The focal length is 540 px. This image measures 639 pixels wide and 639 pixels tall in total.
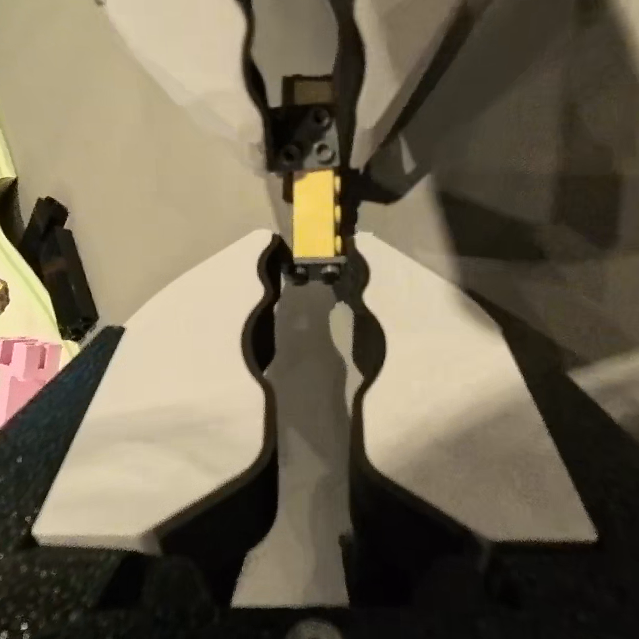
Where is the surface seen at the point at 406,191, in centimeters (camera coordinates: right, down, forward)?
(2.3, -3.5, 14.0)

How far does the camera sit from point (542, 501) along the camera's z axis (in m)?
0.07

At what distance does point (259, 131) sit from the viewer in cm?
11.5

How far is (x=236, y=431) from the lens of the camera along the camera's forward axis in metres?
0.08

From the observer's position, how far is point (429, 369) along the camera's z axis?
0.09m

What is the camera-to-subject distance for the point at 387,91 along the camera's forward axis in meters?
0.11

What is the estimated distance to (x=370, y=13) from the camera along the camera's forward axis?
0.320ft

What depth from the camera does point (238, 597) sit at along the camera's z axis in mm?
162

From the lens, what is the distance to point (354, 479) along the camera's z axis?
0.08 meters

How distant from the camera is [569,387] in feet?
0.28
